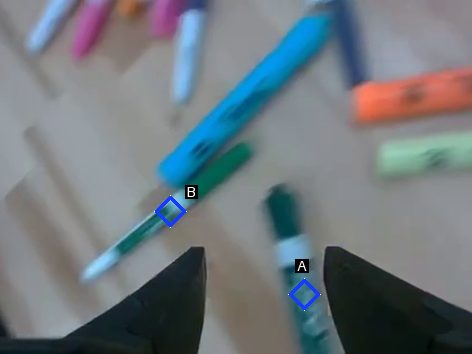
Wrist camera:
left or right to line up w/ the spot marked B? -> Left
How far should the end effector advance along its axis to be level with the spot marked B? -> 10.4 cm
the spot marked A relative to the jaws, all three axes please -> Right 2.7 cm, down 5.6 cm, forward 6.0 cm
